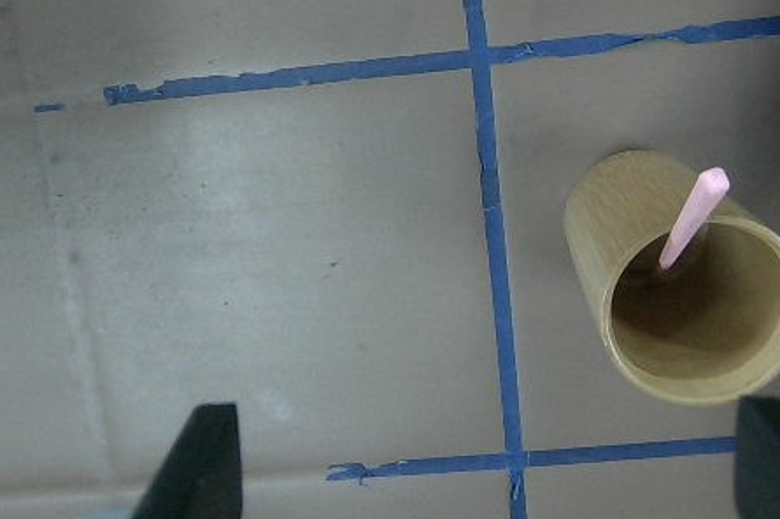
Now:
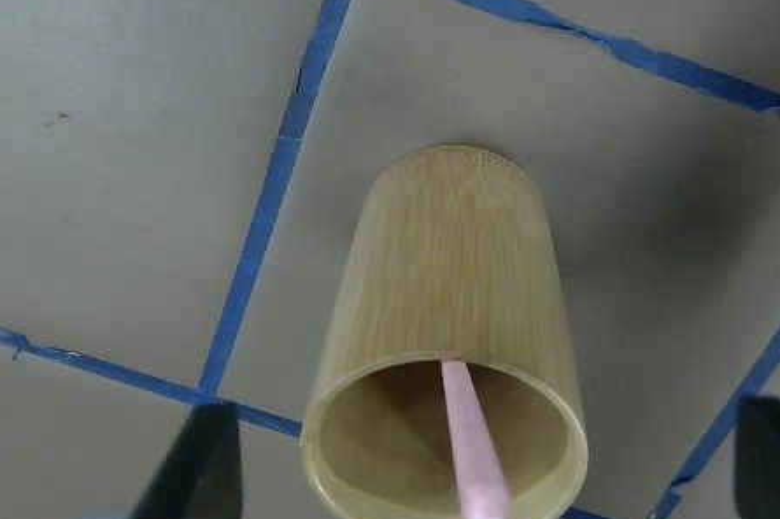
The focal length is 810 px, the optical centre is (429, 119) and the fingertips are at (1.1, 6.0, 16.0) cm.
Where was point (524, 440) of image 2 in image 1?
[752, 278]
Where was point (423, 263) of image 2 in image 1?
[625, 205]
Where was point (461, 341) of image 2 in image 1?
[674, 216]
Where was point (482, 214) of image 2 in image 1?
[650, 172]
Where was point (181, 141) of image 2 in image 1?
[418, 245]
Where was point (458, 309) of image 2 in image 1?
[662, 208]
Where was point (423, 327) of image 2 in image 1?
[644, 224]
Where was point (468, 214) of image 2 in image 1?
[640, 176]
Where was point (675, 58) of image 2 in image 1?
[726, 23]
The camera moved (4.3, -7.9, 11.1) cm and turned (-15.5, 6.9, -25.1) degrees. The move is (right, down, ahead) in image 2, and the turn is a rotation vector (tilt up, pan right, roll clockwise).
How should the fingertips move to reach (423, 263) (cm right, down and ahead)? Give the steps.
Match in image 1: (625, 205)
Lens distortion: small
Without the rotation = (625, 205) rotated by (15.5, -6.9, 25.1) degrees = (520, 44)
Parallax in y = 44 - 263 = -219 px
Pixels from centre = 44 - 119 = -75 px
Depth = (focal length * move down - pixels from centre * move ahead) / parallax = (810 * (-7.9) - (-75) * 11.1) / (-219) = (-6399 - (-832.5)) / (-219) = -5566.5 / (-219) = 25.4 cm
Right of the camera = (x - centre x) * depth / focal length = (423 - 429) * 25.4 / 810 = -0.2 cm
Down from the camera = (y - centre y) * depth / focal length = (263 - 119) * 25.4 / 810 = 4.5 cm
Offset = (right, down, depth) - fingertips = (-0.2, 4.5, 25.4) - (1.1, 6.0, 16.0) = (-1.3, -1.5, 9.4) cm
Between the fingers? no
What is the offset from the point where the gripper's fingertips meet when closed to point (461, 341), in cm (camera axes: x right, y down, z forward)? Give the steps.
Match in image 1: (674, 216)
Lens distortion: small
Without the rotation = (674, 216) rotated by (15.5, -6.9, 25.1) degrees = (556, 74)
Parallax in y = 74 - 341 = -267 px
Pixels from centre = 74 - 119 = -45 px
Depth = (focal length * move down - pixels from centre * move ahead) / parallax = (810 * (-7.9) - (-45) * 11.1) / (-267) = (-6399 - (-499.5)) / (-267) = -5899.5 / (-267) = 22.1 cm
Right of the camera = (x - centre x) * depth / focal length = (461 - 429) * 22.1 / 810 = 0.9 cm
Down from the camera = (y - centre y) * depth / focal length = (341 - 119) * 22.1 / 810 = 6.1 cm
Offset = (right, down, depth) - fingertips = (0.9, 6.1, 22.1) - (1.1, 6.0, 16.0) = (-0.2, 0.1, 6.1) cm
Between the fingers? no
